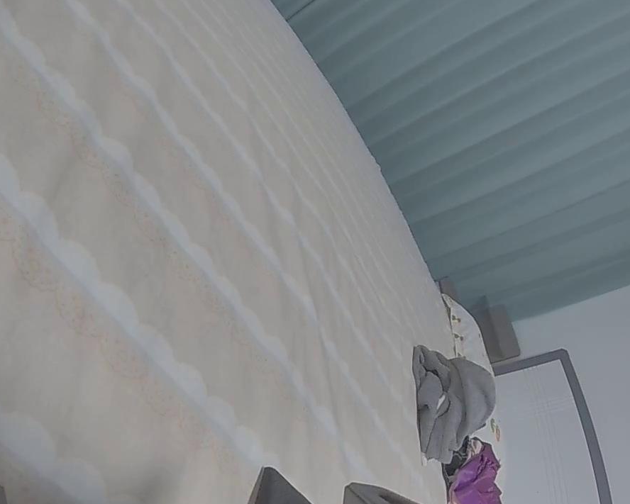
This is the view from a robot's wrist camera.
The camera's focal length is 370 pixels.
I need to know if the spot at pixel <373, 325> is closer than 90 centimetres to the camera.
yes
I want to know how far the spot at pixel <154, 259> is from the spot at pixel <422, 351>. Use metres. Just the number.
0.608
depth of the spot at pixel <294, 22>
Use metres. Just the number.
1.362
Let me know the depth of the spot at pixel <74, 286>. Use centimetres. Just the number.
13.7
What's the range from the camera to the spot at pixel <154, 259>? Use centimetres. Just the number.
19.0
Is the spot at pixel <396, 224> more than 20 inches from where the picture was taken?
yes
